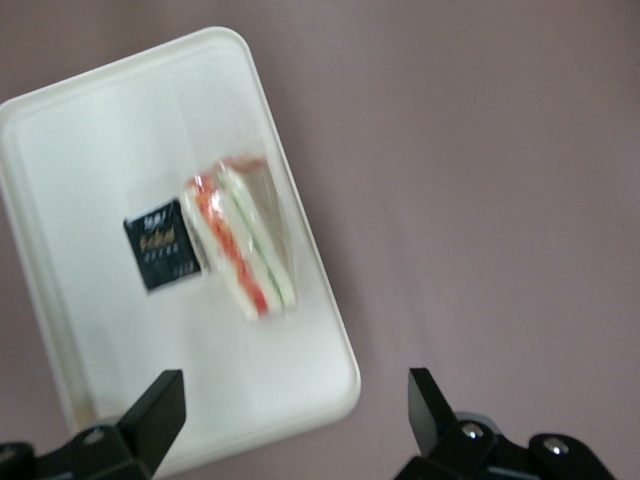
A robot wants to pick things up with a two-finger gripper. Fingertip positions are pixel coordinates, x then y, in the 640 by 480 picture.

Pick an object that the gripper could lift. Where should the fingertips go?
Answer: [[182, 247], [288, 210]]

